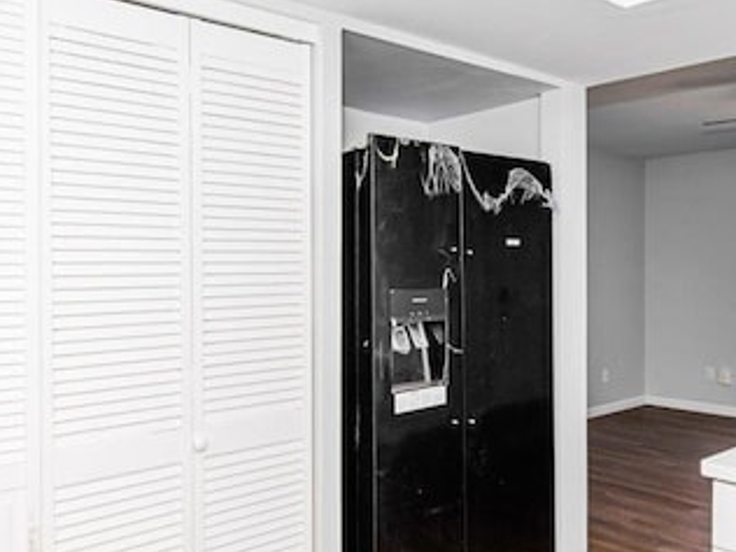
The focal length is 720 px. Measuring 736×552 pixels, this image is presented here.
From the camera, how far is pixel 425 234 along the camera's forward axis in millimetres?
2599

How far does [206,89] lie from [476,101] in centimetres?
150

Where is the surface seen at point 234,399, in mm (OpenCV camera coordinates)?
(-373, 364, 2262)

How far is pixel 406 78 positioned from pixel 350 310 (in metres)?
1.03

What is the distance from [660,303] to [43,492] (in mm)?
5817

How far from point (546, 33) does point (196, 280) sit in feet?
4.61

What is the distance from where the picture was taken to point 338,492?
2.45m

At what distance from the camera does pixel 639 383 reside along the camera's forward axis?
667 cm

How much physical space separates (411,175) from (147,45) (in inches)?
35.3

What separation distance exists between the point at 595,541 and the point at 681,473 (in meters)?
1.31

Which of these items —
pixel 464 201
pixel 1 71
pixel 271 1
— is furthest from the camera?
pixel 464 201

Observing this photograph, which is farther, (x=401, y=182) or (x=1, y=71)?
(x=401, y=182)

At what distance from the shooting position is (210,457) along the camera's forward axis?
2.22 metres

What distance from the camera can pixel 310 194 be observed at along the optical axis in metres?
2.39

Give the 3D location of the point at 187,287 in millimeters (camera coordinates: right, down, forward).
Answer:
(-483, 32, 2178)

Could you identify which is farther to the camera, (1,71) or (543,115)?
(543,115)

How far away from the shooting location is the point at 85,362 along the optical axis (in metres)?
2.03

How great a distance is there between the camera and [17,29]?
6.36ft

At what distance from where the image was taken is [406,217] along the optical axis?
255cm

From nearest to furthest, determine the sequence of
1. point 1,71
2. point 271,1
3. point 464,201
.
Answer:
1. point 1,71
2. point 271,1
3. point 464,201

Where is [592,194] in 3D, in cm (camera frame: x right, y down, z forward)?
(201, -73, 618)

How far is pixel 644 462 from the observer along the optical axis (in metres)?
4.79

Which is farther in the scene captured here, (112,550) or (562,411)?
(562,411)
